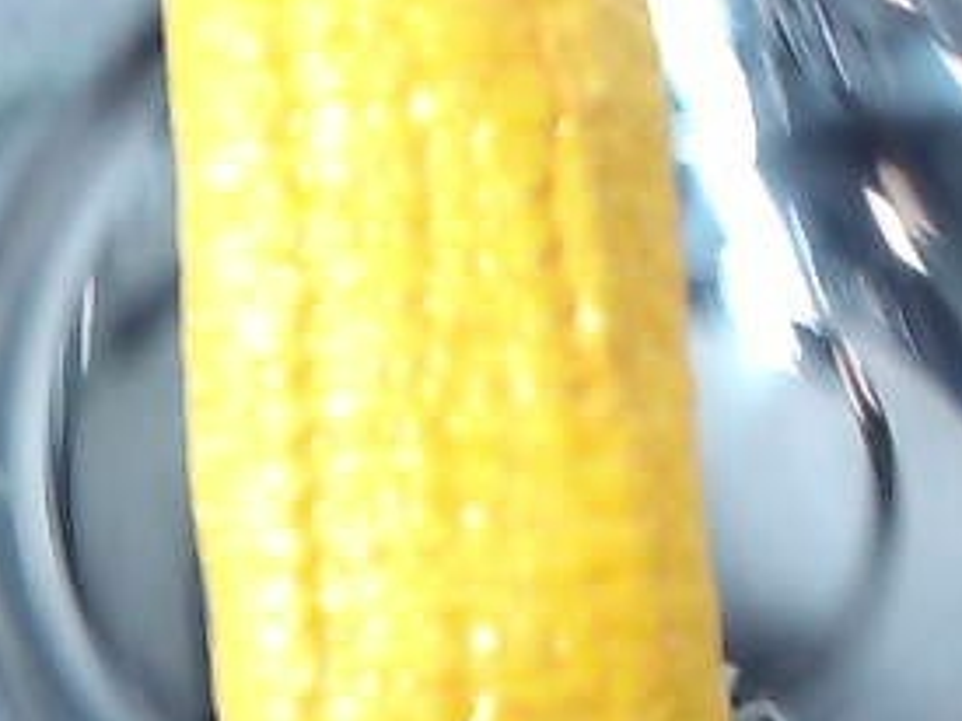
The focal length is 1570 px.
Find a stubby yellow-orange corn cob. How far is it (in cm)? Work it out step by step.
Location: (435, 355)
Edge pixels: (192, 448), (691, 419)
Apparent span = sqrt((691 - 192)**2 + (448 - 419)**2) = 500 px
True span ~ 3.4 cm
Distance from the camera = focal length * true span / apparent span = 1570 * 3.4 / 500 = 10.7 cm
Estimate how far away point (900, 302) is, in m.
0.348
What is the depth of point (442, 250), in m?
0.101
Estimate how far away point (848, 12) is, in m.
0.317
